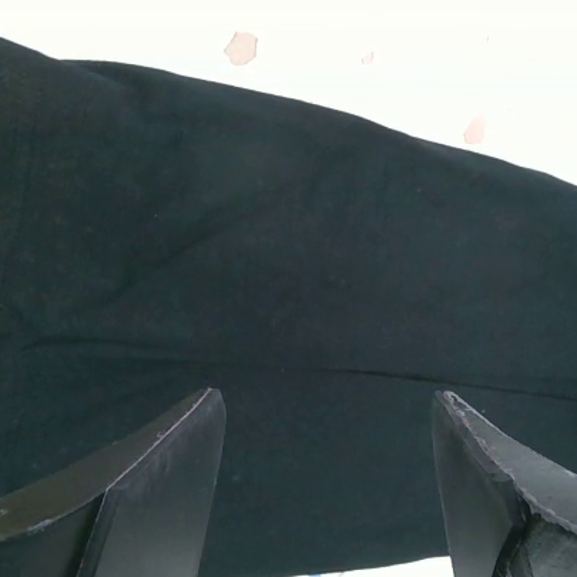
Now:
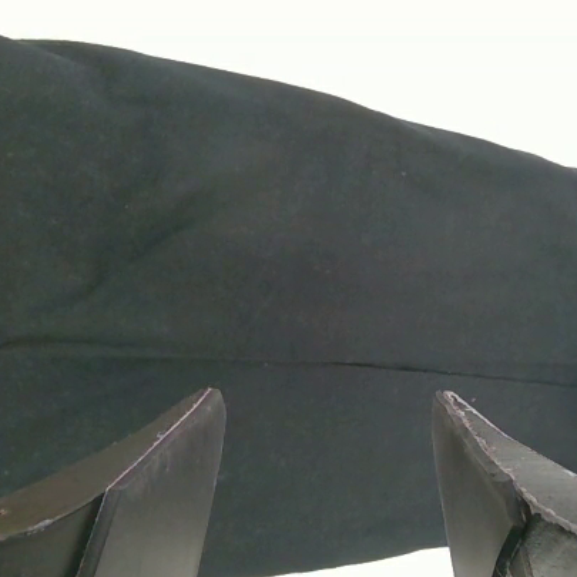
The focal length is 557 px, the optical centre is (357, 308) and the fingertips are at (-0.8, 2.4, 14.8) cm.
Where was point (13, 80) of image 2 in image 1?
[58, 97]
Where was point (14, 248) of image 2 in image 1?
[51, 252]
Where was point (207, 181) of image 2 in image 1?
[231, 194]
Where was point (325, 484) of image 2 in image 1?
[336, 488]
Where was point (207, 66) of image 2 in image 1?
[235, 85]
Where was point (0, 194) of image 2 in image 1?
[40, 202]
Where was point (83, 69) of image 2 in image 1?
[121, 87]
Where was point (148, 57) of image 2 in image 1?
[181, 77]
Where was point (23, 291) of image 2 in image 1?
[57, 293]
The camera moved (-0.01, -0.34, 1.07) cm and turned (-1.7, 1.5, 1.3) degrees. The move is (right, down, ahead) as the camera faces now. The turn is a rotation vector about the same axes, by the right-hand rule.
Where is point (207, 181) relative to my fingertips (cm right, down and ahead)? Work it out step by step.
Same point in image 1: (231, 194)
Lens distortion: small
Corrected for the turn = (231, 194) rotated by (1.7, -1.5, -1.3) degrees = (212, 179)
Parallax in x = 212 − 207 = 5 px, too small to triangulate
Depth ≈ 25.0 cm
Right of the camera = (x − centre x) × depth ÷ focal length = (207 − 357) × 25.0 ÷ 557 = -6.7 cm
Down from the camera = (y − centre y) × depth ÷ focal length = (181 − 308) × 25.0 ÷ 557 = -5.7 cm
Offset = (right, down, depth) − fingertips = (-6.7, -5.7, 25.0) − (-0.8, 2.4, 14.8) = (-5.9, -8.1, 10.2) cm
Between the fingers? no
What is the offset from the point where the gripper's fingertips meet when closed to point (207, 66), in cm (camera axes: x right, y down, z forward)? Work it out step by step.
Same point in image 1: (235, 85)
Lens distortion: small
Corrected for the turn = (235, 85) rotated by (1.7, -1.5, -1.3) degrees = (213, 67)
Parallax in x = 213 − 207 = 6 px, too small to triangulate
Depth ≈ 23.7 cm
Right of the camera = (x − centre x) × depth ÷ focal length = (207 − 357) × 23.7 ÷ 557 = -6.4 cm
Down from the camera = (y − centre y) × depth ÷ focal length = (66 − 308) × 23.7 ÷ 557 = -10.3 cm
Offset = (right, down, depth) − fingertips = (-6.4, -10.3, 23.7) − (-0.8, 2.4, 14.8) = (-5.6, -12.7, 8.9) cm
Between the fingers? no
